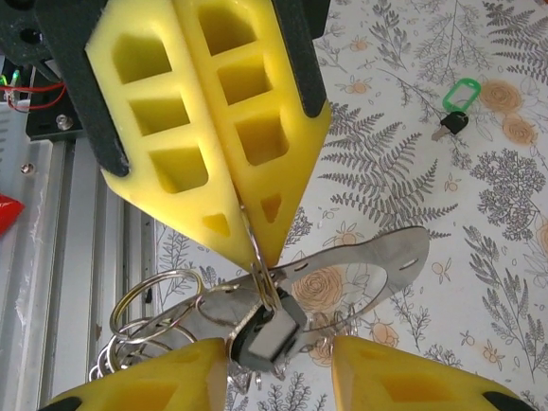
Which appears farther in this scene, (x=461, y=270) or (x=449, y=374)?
(x=461, y=270)

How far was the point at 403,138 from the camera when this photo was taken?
322 millimetres

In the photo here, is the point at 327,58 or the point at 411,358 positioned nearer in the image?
the point at 411,358

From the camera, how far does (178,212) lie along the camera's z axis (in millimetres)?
81

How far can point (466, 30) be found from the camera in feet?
1.262

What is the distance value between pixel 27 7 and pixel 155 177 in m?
0.056

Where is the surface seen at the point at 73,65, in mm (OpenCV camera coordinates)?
(-41, -28, 75)

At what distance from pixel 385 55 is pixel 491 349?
0.279 meters

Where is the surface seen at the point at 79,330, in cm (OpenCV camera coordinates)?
(-13.4, 8.6, 25.1)

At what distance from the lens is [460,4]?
1.325 feet

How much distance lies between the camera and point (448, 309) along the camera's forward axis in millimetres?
254

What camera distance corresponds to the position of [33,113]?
327 mm

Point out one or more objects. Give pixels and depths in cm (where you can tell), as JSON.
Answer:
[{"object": "keyring", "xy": [266, 337]}, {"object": "green-headed key", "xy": [460, 94], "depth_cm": 34.2}]

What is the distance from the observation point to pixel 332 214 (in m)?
0.289

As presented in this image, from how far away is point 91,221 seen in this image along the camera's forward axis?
0.289 meters

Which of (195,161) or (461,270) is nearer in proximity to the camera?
(195,161)

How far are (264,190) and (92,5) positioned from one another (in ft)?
0.168

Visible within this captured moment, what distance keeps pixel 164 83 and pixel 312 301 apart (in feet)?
0.686
